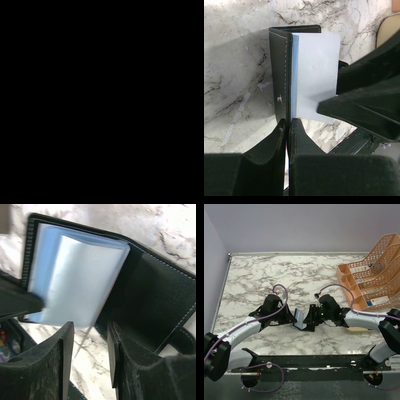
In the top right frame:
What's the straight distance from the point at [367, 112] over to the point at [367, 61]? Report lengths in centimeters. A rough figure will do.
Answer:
5 cm
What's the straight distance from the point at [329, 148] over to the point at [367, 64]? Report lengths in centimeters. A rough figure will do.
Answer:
20 cm
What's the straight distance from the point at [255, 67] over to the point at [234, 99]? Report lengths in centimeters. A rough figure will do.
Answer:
4 cm
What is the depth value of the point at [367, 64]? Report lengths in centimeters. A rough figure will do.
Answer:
18 cm
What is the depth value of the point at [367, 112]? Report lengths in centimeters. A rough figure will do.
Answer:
17 cm
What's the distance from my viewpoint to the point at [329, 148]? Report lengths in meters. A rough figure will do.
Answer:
0.33 m
